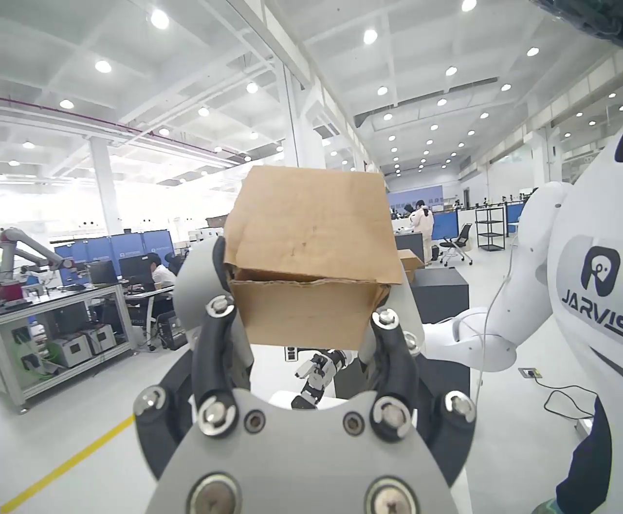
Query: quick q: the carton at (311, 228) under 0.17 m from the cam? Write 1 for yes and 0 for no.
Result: 1
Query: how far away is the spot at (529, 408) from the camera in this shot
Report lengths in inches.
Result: Looks like 52.0 in.
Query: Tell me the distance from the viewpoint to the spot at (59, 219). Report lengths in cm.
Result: 502.6 cm or so.
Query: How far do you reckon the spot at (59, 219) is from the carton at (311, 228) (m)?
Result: Approximately 7.569 m.
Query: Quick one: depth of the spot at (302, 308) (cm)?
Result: 11.0 cm.
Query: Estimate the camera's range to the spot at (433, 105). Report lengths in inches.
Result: Close to 224.2 in.
